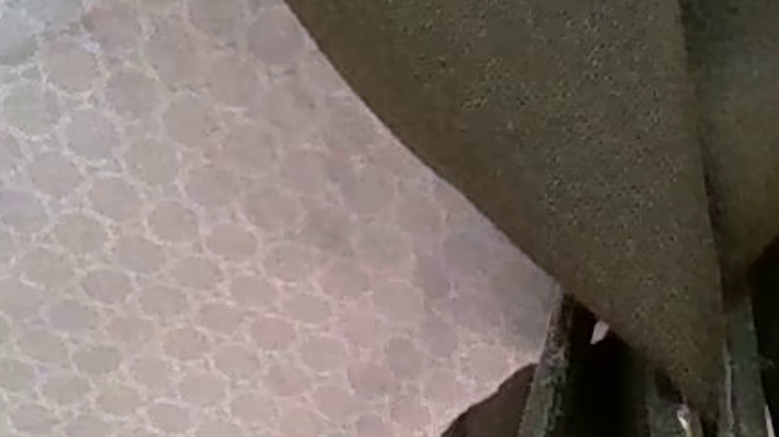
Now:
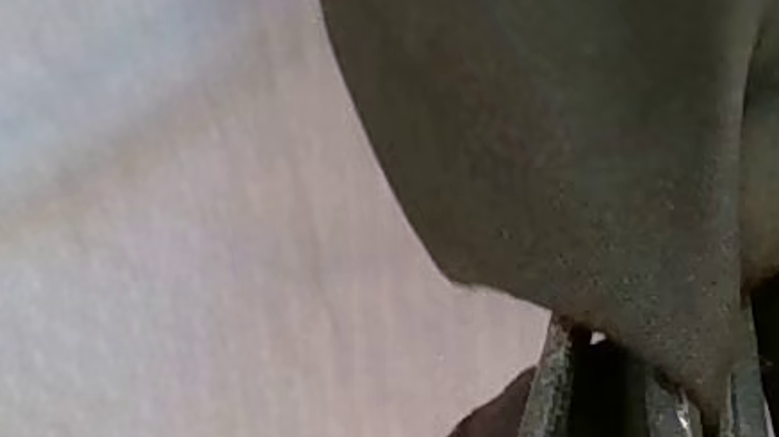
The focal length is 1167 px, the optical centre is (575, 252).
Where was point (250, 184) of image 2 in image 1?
out of view
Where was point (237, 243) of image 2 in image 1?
out of view
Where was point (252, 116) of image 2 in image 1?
out of view
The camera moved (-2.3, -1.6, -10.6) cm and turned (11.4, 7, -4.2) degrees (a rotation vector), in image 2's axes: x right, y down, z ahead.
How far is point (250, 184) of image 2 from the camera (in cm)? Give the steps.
Same point in image 1: out of view, so can't triangulate
Estimated depth: about 23.2 cm
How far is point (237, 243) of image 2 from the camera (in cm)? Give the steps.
Same point in image 1: out of view, so can't triangulate
Estimated depth: about 23.4 cm
